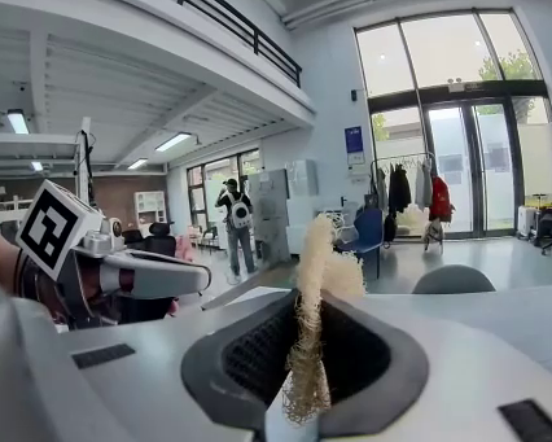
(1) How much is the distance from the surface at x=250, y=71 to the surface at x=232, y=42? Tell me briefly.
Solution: I get 0.42 m.
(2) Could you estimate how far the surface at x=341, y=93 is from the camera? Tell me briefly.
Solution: Somewhere near 2.99 m.
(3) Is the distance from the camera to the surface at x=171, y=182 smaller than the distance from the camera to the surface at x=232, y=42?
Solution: no
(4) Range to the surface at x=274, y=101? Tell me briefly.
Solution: Depth: 2.38 m.
